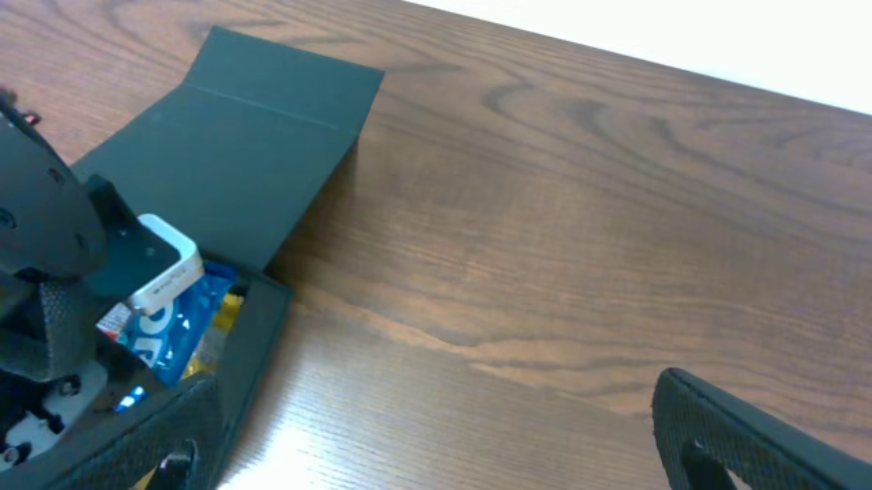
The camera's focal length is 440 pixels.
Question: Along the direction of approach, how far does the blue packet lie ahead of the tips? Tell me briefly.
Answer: Around 15.7 centimeters to go.

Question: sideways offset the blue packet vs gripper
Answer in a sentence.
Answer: That's 17.4 centimeters to the left.

